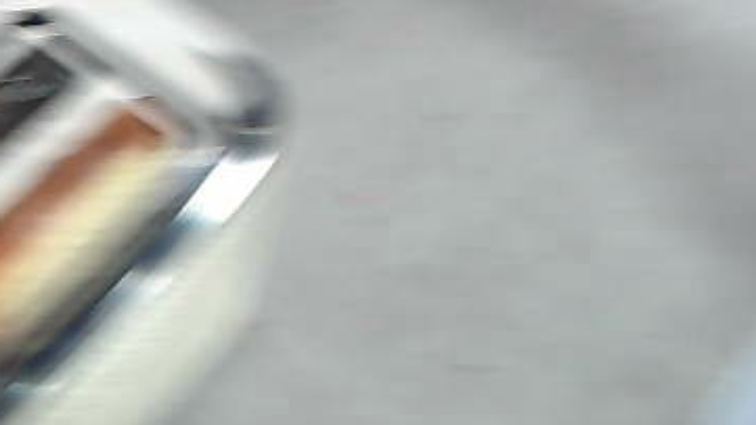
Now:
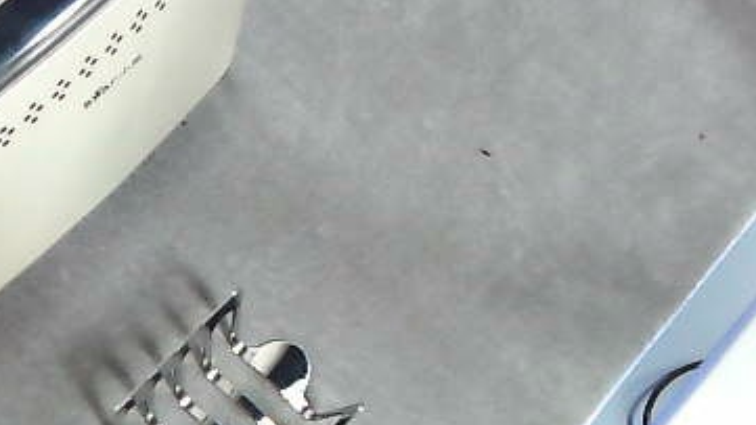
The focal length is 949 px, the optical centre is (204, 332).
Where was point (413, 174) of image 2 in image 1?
[409, 394]
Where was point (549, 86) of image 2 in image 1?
[523, 304]
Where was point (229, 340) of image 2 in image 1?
out of view
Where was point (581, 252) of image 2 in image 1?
out of view
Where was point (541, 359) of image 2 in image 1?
out of view
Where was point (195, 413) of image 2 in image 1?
out of view
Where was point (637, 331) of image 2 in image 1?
out of view
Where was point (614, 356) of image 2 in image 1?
out of view
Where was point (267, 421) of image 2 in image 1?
out of view
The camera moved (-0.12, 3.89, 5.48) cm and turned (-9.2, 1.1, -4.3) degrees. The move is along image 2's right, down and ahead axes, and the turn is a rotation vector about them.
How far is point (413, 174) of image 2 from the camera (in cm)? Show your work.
Match in image 1: (409, 394)
Lens distortion: small
Corrected for the turn = (409, 394) rotated by (9.2, -1.1, 4.3) degrees = (391, 256)
Parallax in y = 256 - 174 = 82 px
Pixels from centre = 256 - 332 = -76 px
Depth = (focal length × move down - pixels from centre × move ahead) / parallax = (949 × 3.89 - (-76) × 5.48) / 82 = (3691.61 - (-416.48)) / 82 = 4108.09 / 82 = 50.1 cm
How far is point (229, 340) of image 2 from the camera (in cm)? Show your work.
Match in image 1: out of view, so can't triangulate
Estimated depth ≈ 46.8 cm
